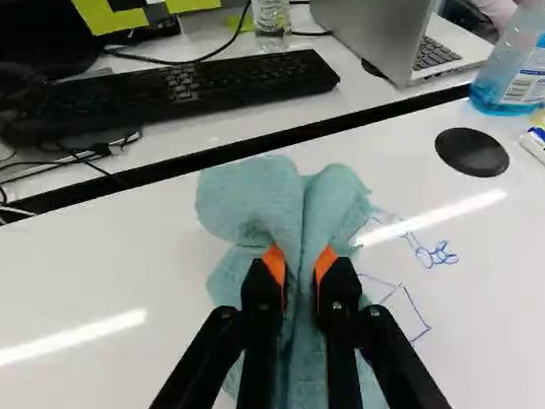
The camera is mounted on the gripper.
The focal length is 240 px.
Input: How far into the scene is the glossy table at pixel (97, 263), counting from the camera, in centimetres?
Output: approximately 25.4 centimetres
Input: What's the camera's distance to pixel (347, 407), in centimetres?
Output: approximately 8.0 centimetres
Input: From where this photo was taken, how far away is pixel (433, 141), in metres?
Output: approximately 0.307 metres
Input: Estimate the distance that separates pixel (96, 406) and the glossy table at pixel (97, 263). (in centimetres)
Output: approximately 12.1 centimetres
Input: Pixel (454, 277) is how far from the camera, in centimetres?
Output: approximately 20.7 centimetres
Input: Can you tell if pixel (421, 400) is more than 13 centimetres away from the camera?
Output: no
